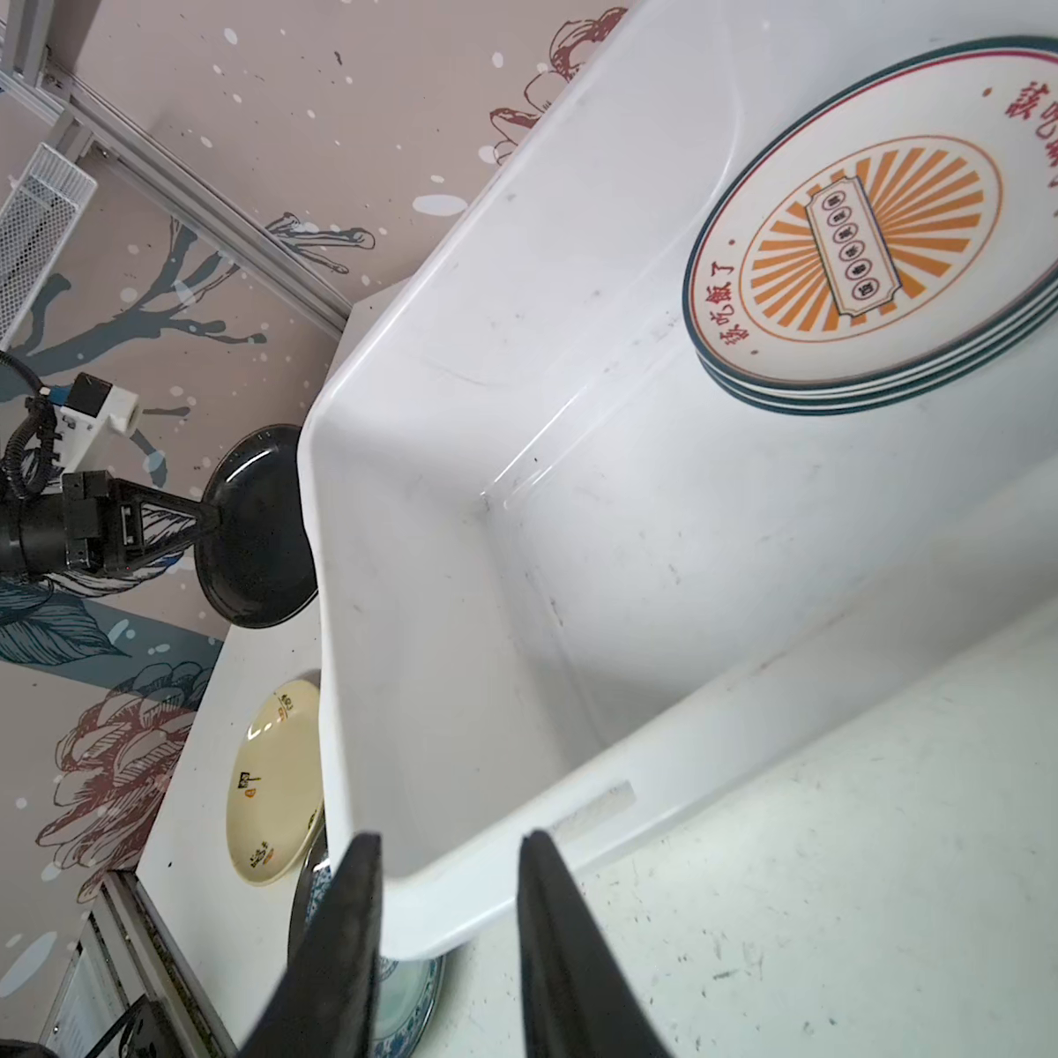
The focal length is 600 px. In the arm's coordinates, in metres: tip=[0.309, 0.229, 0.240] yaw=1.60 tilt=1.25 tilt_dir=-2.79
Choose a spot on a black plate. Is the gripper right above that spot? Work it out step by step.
Black plate: at (254, 563)
Going straight down, the gripper lands at: (857, 935)
Offset right in the picture ≈ -0.316 m
Offset up in the picture ≈ 0.248 m
Picture right, in the arm's axes = (cos(yaw), sin(yaw)) = (cos(1.60), sin(1.60)) = (-0.029, 1.000)
Picture up, in the arm's axes = (-sin(yaw), cos(yaw)) = (-1.000, -0.029)
Move = offset right × picture right + offset up × picture up = -0.316 × (-0.029, 1.000) + 0.248 × (-1.000, -0.029) = (-0.239, -0.323) m
Target = tip + move = (0.309, 0.229) + (-0.239, -0.323) = (0.070, -0.094) m
Distance to move = √((-0.239)² + (-0.323)²) = 0.402 m
Lined up (within 0.02 m)? 0.402 ≥ 0.02, so no
